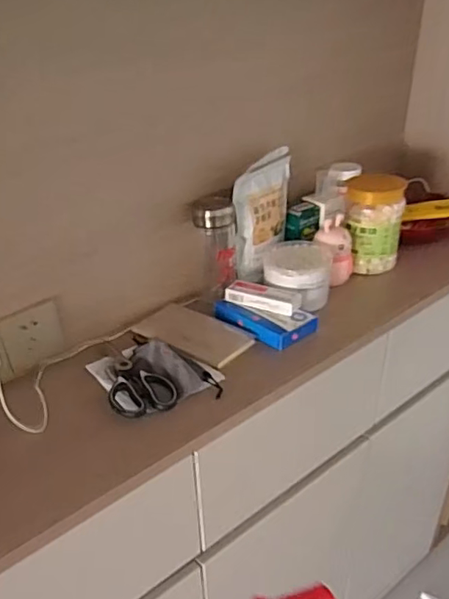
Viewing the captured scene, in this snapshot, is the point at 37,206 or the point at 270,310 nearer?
the point at 37,206

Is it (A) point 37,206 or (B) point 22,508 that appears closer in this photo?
(B) point 22,508

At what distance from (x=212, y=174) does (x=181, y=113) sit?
0.113 meters

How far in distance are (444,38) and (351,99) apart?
179mm

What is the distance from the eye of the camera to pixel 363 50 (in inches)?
43.17

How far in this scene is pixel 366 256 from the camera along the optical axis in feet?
3.280

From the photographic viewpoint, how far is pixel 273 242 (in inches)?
37.90

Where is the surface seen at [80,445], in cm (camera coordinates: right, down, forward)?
(-17.7, 18.0, 66.9)

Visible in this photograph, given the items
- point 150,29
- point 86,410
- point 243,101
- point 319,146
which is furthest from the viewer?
point 319,146

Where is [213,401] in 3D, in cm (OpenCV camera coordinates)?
(-1.5, 13.4, 72.5)

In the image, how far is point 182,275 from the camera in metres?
0.933

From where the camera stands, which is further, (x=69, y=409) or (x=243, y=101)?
(x=243, y=101)

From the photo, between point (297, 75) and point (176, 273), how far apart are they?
381 millimetres

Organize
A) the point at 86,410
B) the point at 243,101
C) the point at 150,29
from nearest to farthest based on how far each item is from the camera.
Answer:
the point at 86,410, the point at 150,29, the point at 243,101

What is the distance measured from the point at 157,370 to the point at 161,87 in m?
0.399

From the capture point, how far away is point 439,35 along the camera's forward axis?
1.109 meters

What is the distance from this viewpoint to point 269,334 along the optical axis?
32.75 inches

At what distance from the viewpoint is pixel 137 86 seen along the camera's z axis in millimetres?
824

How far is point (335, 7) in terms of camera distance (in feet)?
3.330

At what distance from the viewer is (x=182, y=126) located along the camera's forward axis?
886 mm

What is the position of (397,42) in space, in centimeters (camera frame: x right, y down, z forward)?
(30.4, -44.7, 113.2)

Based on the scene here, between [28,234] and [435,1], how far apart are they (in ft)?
2.663

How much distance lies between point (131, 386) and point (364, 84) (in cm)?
73.2
